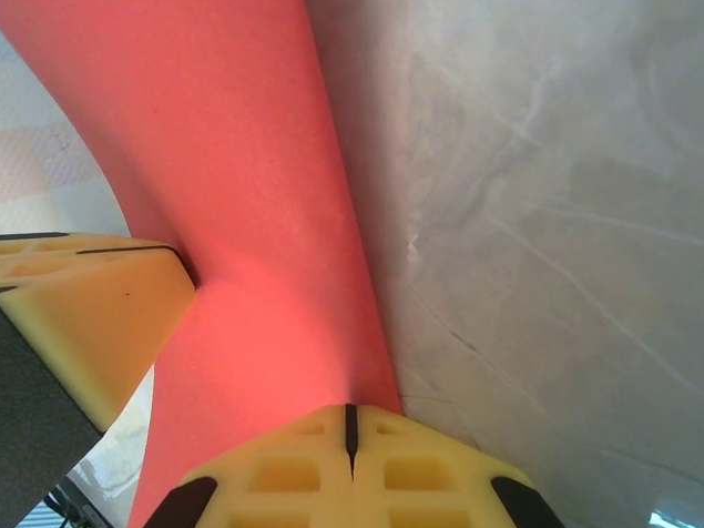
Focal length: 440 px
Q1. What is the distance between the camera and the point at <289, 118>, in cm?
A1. Roughly 7.0cm.

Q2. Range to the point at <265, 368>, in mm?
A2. 106mm, roughly.

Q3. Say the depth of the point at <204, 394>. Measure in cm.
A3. About 13.6cm.

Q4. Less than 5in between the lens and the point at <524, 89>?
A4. yes

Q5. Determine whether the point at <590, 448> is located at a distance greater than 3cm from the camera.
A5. yes

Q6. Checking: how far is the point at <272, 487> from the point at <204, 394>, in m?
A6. The distance is about 0.074m.

